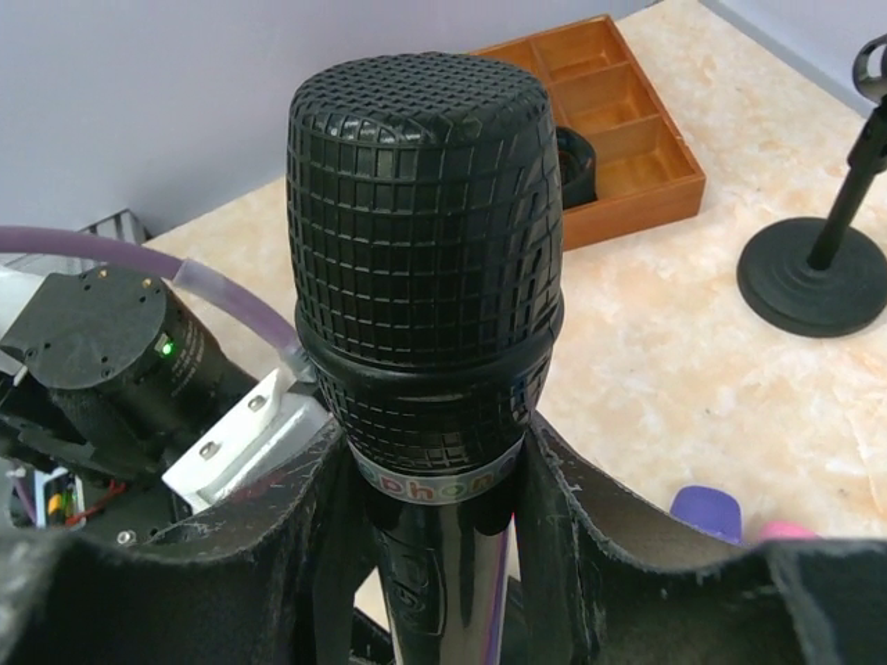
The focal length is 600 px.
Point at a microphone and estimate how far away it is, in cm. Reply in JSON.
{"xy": [423, 166], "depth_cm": 7.1}
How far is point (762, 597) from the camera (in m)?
0.04
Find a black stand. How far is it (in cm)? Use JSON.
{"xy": [811, 269], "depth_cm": 47.2}
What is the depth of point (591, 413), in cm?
46.7
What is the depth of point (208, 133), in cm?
66.2
